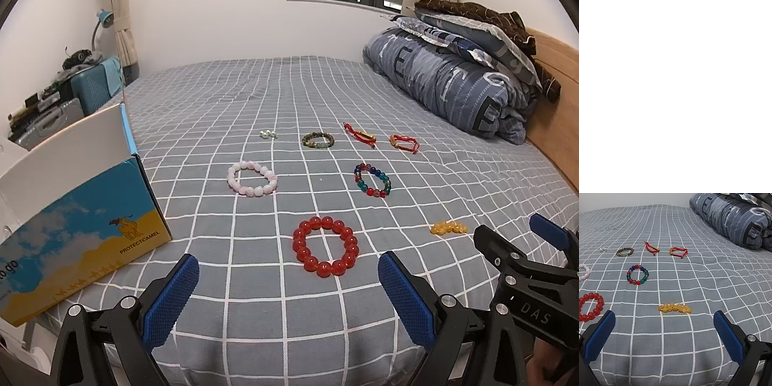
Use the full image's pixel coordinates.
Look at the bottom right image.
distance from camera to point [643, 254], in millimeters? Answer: 374 millimeters
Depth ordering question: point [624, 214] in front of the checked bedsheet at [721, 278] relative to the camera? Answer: Nope
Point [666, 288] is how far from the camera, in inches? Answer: 10.9 inches
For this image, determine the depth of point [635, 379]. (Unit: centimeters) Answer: 13.4 centimeters
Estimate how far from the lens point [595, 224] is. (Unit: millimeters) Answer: 705 millimeters
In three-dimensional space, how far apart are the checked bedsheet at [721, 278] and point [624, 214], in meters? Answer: 0.988 meters
